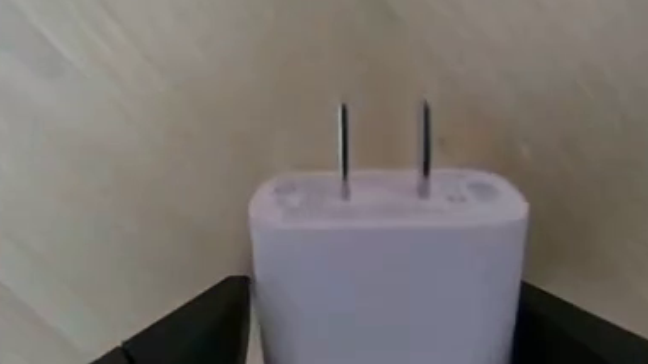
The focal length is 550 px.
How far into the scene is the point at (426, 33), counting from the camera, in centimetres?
9.6
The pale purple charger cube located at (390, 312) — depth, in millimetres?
84
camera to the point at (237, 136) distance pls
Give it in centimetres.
10.2
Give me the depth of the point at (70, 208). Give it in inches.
4.2
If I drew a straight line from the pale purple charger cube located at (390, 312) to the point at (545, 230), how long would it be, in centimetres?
4.0
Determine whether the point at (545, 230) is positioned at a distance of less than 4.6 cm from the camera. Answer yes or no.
no
